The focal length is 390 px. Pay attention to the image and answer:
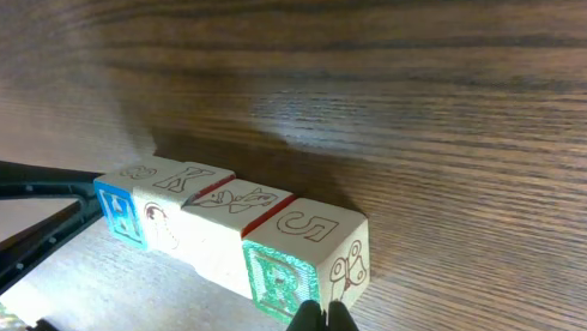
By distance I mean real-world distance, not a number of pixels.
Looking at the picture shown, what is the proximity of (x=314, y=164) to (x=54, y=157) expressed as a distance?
229 mm

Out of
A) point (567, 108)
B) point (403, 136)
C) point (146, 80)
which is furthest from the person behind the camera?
point (146, 80)

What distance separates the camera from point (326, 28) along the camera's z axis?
0.11 meters

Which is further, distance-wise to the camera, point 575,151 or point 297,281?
point 297,281

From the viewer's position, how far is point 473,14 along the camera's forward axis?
0.09 m

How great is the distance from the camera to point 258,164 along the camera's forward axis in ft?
0.50

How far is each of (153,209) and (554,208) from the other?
133 millimetres

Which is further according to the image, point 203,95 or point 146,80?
point 146,80

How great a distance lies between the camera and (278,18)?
122 mm

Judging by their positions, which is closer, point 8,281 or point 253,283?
point 253,283

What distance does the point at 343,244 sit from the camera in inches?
4.56

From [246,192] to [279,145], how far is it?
0.072 feet

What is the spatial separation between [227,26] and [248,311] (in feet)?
0.46

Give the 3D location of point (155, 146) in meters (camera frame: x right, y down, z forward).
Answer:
(-0.067, -0.009, 0.195)

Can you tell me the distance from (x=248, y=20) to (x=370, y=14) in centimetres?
4.4

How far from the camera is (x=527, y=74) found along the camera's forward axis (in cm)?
8.5

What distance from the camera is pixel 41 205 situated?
348 millimetres

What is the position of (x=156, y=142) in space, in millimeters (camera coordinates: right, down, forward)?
(-65, -11, 192)

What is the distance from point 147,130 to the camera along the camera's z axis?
19.2 centimetres

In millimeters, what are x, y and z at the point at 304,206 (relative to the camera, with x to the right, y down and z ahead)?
(4, 14, 136)

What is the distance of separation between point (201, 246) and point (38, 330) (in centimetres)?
54.0

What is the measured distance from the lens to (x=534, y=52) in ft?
0.27

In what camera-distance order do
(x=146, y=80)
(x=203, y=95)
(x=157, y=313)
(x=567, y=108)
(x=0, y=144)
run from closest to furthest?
1. (x=567, y=108)
2. (x=203, y=95)
3. (x=146, y=80)
4. (x=157, y=313)
5. (x=0, y=144)
